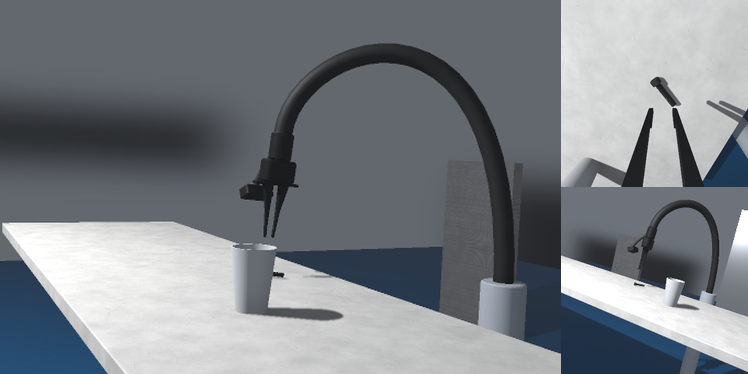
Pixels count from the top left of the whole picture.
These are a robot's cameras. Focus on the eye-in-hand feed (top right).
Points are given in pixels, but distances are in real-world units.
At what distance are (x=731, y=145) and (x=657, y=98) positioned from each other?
51.07 inches

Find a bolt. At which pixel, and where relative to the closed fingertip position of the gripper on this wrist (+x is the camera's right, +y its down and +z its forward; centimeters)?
(662, 90), offset (0.6, -1.9, 6.9)

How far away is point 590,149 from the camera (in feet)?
0.910

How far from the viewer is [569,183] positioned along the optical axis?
0.783 ft

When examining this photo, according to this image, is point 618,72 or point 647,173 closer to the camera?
point 618,72

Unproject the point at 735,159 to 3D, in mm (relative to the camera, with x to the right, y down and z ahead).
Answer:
(900, 735, 1146)

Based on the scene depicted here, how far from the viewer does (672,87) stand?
171 mm

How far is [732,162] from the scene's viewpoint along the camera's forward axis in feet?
3.849

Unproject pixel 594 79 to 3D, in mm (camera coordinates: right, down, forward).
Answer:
(-98, -24, 185)

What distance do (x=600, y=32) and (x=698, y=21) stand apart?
5.08 inches

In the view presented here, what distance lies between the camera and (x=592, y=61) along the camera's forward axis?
0.171m

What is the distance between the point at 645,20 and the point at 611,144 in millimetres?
258

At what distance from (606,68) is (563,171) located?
0.383m

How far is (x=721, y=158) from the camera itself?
3.827 ft

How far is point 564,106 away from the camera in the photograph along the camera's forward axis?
222 mm

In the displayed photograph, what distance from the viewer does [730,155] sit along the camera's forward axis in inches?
44.40

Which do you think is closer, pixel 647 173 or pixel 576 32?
pixel 576 32
